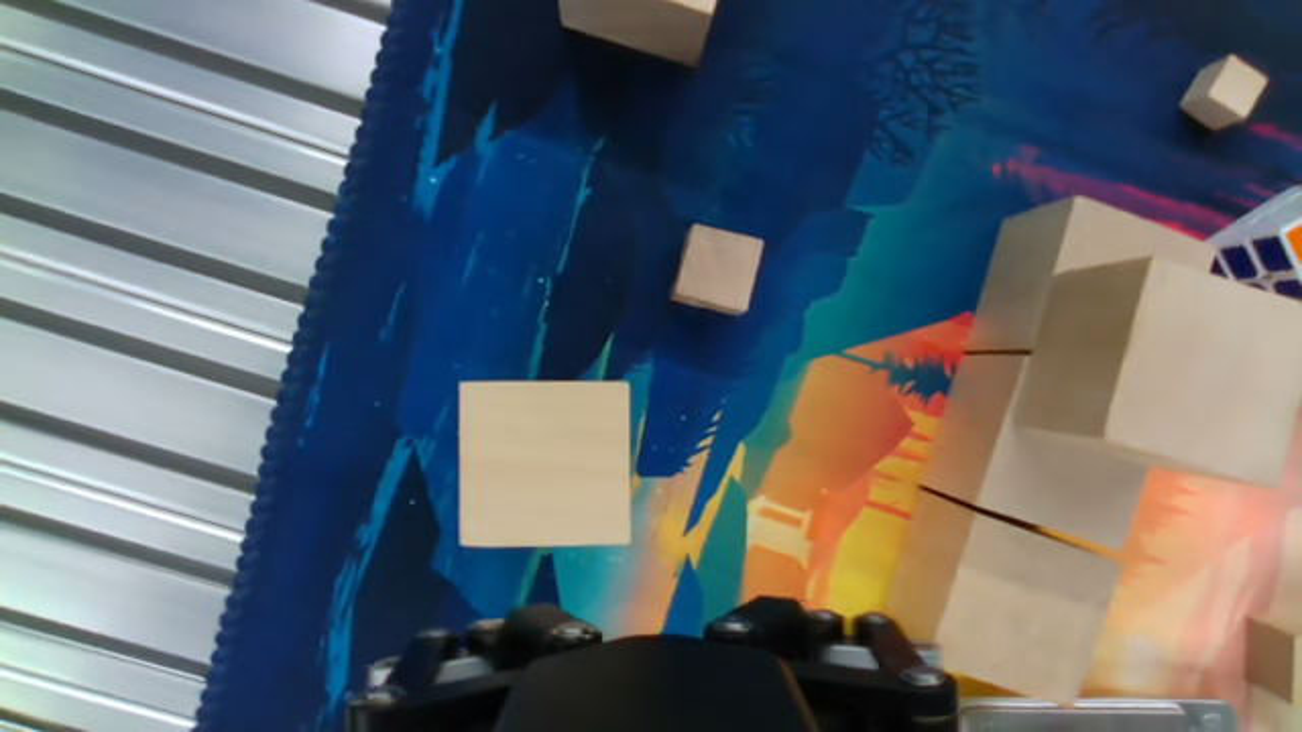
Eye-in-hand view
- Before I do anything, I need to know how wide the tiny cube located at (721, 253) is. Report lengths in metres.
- About 0.03 m.
